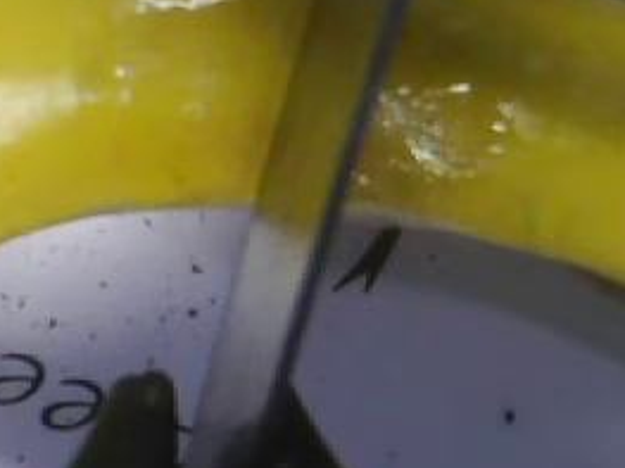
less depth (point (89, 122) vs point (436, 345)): point (89, 122)
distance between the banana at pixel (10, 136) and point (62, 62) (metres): 0.010
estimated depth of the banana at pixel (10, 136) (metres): 0.121
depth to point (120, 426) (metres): 0.105
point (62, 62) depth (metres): 0.120
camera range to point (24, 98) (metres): 0.120
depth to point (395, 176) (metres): 0.128
